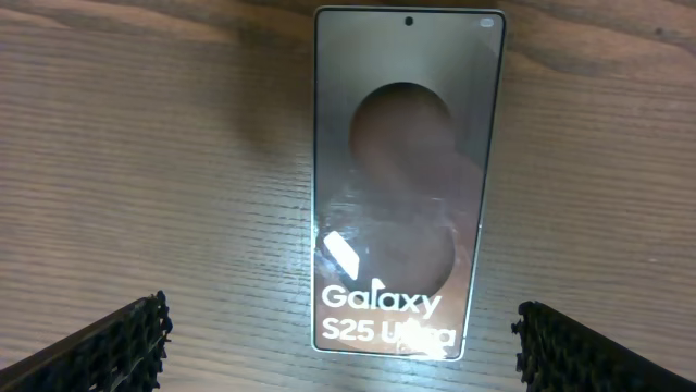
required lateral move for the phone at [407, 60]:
Right
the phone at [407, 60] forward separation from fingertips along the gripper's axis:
3.2 in
